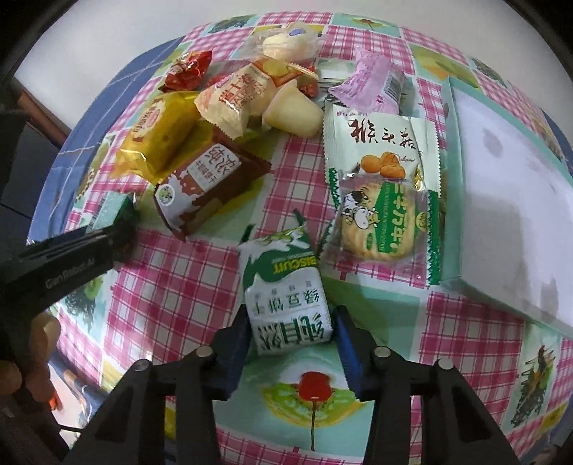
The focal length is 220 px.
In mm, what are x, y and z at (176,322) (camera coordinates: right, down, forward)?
(-78, 49, 132)

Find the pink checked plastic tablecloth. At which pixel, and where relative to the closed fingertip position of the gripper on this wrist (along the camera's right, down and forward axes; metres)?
[172, 286], offset (-0.085, -0.012, 0.011)

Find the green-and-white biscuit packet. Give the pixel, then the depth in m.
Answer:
[287,289], 0.106 m

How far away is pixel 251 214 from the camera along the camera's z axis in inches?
5.82

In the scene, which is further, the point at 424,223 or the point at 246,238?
the point at 246,238

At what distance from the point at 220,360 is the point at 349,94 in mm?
191

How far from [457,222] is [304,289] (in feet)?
0.342

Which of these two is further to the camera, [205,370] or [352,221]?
[352,221]

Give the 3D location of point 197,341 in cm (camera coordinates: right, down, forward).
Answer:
(-6.1, 5.9, 12.7)

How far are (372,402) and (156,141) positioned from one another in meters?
0.245

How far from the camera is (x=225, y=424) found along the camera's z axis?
4.27 inches

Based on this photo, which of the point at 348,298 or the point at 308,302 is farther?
the point at 348,298

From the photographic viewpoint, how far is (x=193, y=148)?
171 mm

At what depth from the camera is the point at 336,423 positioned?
10.3 centimetres

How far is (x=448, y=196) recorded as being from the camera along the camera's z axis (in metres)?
0.128

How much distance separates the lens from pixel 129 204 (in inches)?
5.53

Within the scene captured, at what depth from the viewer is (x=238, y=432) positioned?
0.106 metres

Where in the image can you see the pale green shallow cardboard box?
[509, 200]

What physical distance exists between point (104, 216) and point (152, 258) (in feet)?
0.204

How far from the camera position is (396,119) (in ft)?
0.415
